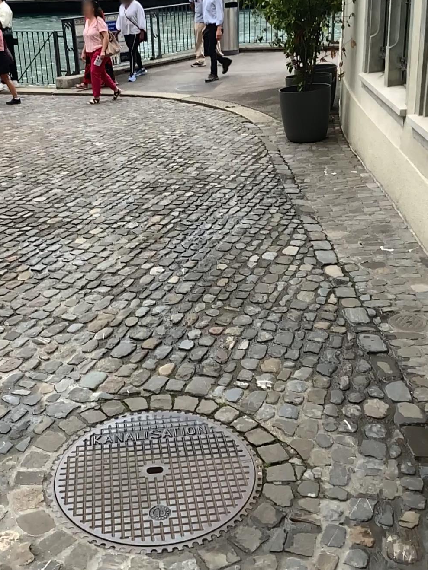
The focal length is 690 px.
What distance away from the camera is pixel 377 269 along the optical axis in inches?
160

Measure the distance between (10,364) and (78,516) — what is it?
1079mm

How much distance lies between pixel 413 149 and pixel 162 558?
3.24 m

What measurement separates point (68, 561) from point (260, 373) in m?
1.24

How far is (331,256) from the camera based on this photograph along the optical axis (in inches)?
169

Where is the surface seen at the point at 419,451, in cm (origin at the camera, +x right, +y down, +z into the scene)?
(72, 58, 253)

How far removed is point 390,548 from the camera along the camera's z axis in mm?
2112

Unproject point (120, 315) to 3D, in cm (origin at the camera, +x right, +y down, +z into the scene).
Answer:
(-49, 16, 359)

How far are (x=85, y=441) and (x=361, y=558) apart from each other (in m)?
1.05

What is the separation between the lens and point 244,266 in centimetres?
419

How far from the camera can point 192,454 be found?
2.53m

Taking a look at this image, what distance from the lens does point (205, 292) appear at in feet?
12.6

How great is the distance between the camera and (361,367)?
3063 mm

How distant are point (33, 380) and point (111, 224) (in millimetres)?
2110

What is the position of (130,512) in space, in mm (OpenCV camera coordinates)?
(-267, 724, 2240)

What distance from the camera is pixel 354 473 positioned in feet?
7.91

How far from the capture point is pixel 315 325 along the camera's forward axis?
3450 mm
